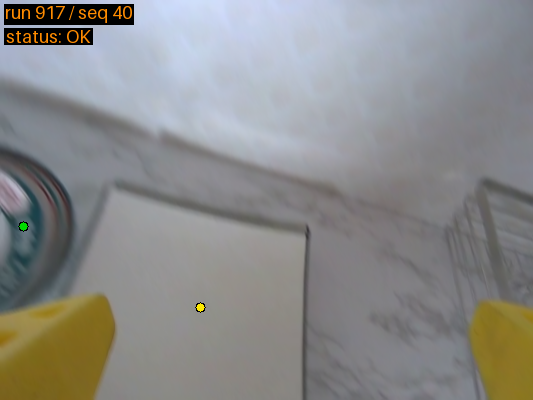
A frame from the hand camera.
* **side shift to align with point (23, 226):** 23.0 centimetres left
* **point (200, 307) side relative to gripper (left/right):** left
